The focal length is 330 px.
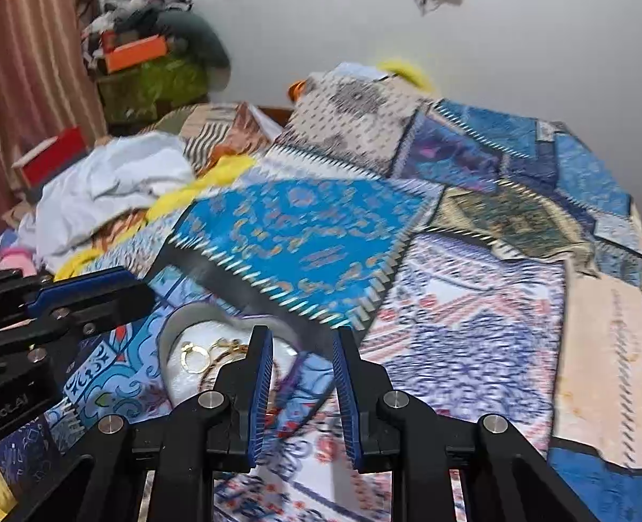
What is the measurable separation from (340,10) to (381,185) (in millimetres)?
1170

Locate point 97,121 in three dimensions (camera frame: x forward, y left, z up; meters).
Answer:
(1.332, 1.167, 0.740)

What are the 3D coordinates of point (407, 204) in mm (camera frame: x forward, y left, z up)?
(416, -113, 73)

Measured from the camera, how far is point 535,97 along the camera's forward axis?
104.2 cm

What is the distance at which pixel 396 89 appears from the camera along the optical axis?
606mm

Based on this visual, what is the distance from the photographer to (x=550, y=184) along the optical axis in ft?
1.679

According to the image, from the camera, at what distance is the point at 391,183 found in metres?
0.453

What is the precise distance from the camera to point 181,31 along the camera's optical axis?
114.2 cm

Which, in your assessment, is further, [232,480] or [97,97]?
[97,97]

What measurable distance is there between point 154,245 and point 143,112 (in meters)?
1.337

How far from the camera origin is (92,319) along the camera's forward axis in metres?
0.105

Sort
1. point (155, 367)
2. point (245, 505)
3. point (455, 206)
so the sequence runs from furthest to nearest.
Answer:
point (455, 206) → point (155, 367) → point (245, 505)

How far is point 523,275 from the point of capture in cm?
26.0

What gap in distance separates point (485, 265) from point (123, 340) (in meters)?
0.339

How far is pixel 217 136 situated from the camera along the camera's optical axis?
926 mm

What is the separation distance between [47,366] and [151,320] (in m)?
0.191

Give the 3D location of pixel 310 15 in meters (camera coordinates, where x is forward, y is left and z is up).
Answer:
(1.164, 0.027, 1.083)

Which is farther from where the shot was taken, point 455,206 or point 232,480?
point 455,206

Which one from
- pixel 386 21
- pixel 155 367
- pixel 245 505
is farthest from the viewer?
pixel 386 21

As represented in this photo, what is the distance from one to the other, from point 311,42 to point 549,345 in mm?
1504

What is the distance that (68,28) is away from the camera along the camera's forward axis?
97.6cm

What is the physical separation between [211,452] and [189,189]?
0.485 metres

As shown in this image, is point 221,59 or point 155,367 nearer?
point 155,367
